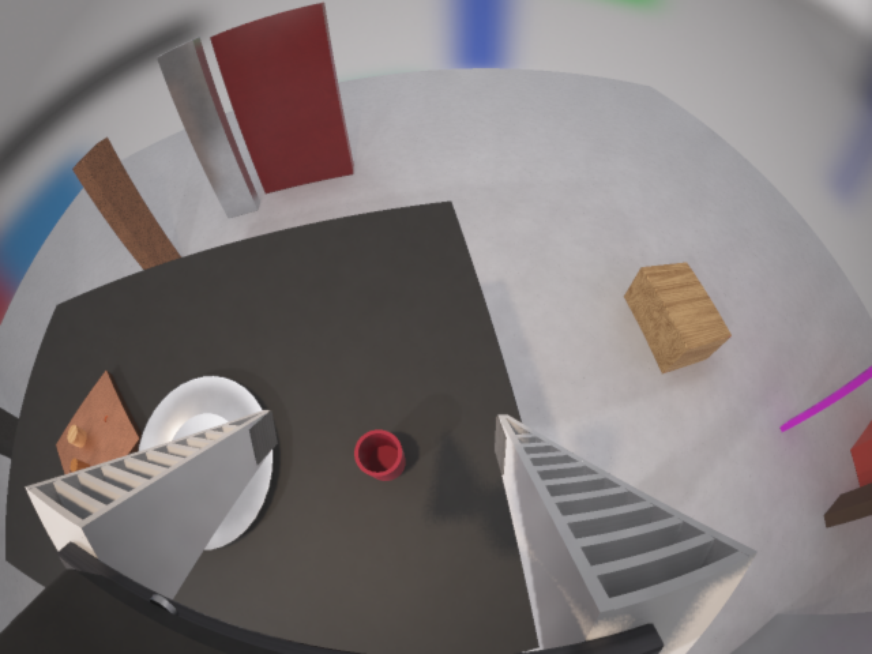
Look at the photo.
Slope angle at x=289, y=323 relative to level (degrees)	0
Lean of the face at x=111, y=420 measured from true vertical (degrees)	89
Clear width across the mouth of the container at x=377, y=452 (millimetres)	39
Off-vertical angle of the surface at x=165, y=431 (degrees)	73
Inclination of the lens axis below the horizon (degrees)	57
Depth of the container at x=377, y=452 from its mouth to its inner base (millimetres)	44
